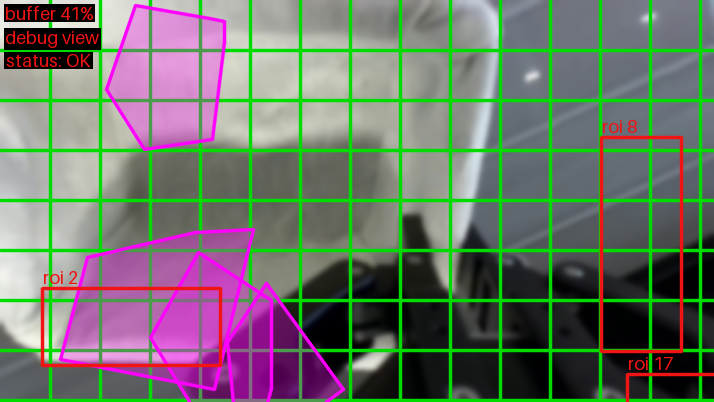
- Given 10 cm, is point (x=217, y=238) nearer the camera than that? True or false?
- false
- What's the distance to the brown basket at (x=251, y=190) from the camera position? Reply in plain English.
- From the lens, the brown basket at (x=251, y=190) is about 21.4 cm away.
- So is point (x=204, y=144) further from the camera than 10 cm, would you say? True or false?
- true
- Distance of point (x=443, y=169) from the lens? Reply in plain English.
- In camera coordinates, point (x=443, y=169) has a depth of 13.4 cm.
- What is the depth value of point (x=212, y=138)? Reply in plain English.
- The z-distance from the camera to point (x=212, y=138) is 20.4 cm.
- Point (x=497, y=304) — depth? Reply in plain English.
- The camera sees point (x=497, y=304) at a depth of 11.3 cm.
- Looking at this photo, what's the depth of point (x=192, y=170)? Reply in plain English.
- Relative to the camera, point (x=192, y=170) sits at a depth of 20.8 cm.
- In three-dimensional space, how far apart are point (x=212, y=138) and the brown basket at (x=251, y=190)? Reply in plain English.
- Taking depth into account, point (x=212, y=138) and the brown basket at (x=251, y=190) are 3.3 cm apart.
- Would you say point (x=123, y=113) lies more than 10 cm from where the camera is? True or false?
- true
